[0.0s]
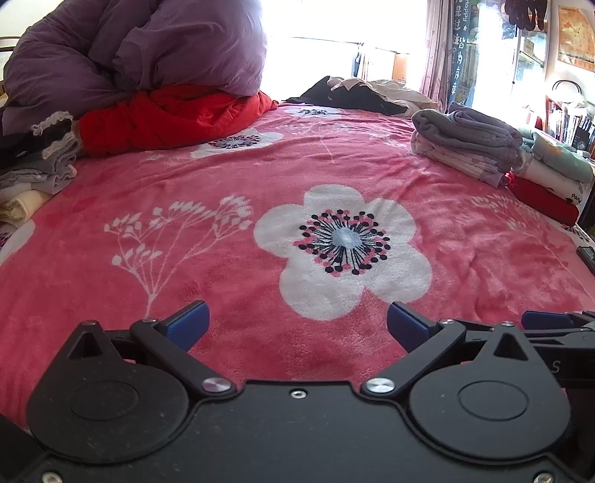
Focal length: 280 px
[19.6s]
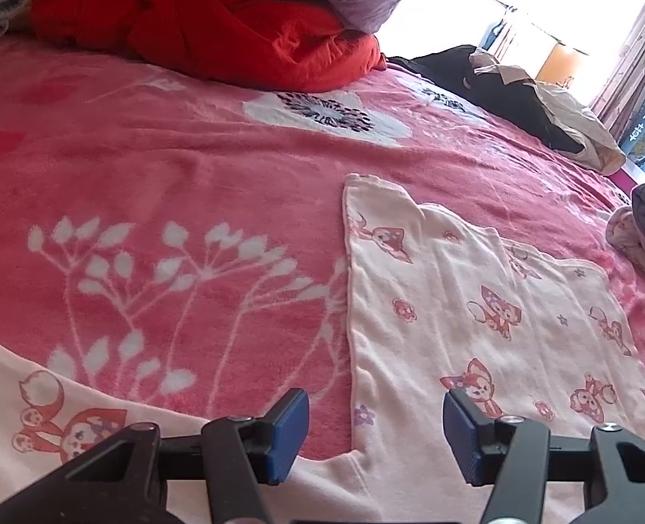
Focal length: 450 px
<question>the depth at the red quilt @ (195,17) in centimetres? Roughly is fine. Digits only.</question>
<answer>41</answer>
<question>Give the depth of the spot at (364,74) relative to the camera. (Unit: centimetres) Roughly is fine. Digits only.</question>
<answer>68</answer>
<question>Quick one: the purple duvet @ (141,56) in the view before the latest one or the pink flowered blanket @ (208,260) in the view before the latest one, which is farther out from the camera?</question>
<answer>purple duvet</answer>
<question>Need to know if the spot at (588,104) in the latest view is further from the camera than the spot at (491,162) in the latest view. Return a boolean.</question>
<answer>true</answer>
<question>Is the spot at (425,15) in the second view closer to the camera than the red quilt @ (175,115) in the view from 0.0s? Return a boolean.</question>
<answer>false</answer>
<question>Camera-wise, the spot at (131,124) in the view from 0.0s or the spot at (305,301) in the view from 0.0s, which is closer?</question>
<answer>spot at (305,301) in the view from 0.0s</answer>
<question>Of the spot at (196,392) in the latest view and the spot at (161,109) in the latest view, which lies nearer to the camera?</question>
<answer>spot at (196,392) in the latest view</answer>
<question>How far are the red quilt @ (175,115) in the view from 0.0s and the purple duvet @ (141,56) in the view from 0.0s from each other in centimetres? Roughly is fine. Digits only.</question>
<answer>18</answer>
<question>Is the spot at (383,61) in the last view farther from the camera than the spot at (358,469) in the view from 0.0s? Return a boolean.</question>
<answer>true</answer>
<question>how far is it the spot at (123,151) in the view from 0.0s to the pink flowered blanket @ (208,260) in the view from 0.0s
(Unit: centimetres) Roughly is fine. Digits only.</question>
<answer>46</answer>
